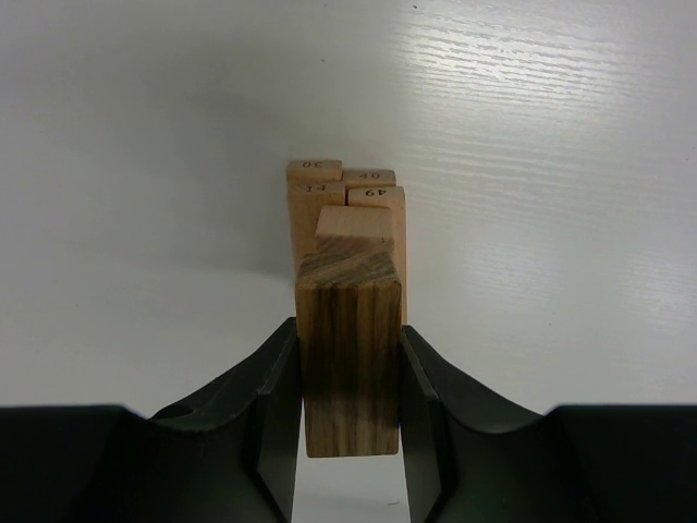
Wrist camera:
- Give me the range from the camera to pixel (307,92).
1. 33 cm 2. 19 cm
- 2
- Estimate the true distance between pixel (579,140) and pixel (378,48).
1. 1 cm 2. 5 cm 3. 2 cm 4. 10 cm
- 4
- Is pixel (557,323) nearer to the camera than pixel (378,48), or the other way round?
1. pixel (378,48) 2. pixel (557,323)
- 1
